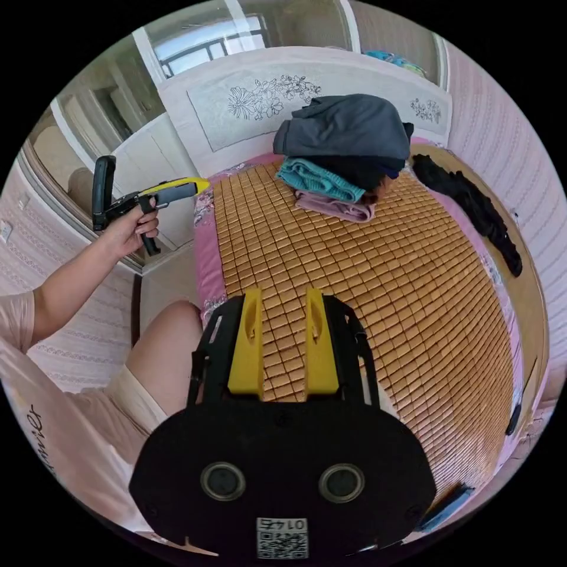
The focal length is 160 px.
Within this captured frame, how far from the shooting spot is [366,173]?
0.300 m

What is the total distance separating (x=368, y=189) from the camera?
31.8cm

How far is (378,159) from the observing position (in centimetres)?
27.9
